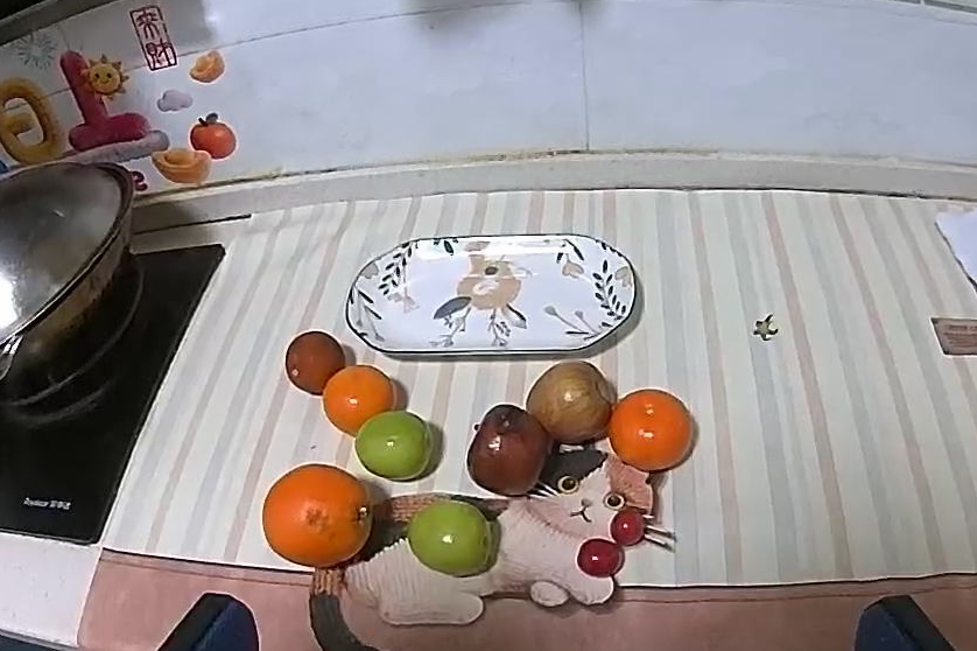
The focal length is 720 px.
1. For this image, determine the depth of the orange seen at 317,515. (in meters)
It's 0.492 m away.
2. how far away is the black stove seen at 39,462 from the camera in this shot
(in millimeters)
Close to 612 mm.
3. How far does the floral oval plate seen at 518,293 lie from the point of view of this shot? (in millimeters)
It's about 700 mm away.
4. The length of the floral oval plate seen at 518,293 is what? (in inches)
It measures roughly 11.0 in.
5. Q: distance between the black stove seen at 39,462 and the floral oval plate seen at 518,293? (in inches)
21.2 in or so.
